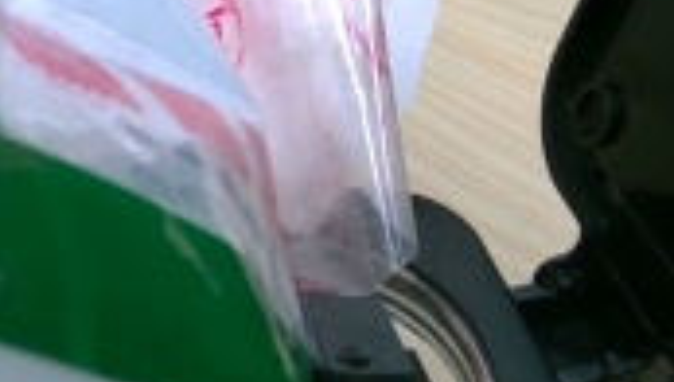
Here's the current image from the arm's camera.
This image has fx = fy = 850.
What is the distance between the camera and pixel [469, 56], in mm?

~338 millimeters.

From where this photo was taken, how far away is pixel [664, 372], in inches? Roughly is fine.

~5 inches.

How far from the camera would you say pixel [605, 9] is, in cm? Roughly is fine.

~14 centimeters.

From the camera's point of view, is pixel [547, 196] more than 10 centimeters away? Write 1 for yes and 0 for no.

1

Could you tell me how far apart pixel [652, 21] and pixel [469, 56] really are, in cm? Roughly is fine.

~21 centimeters.

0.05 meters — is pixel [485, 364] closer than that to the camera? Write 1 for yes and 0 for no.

0

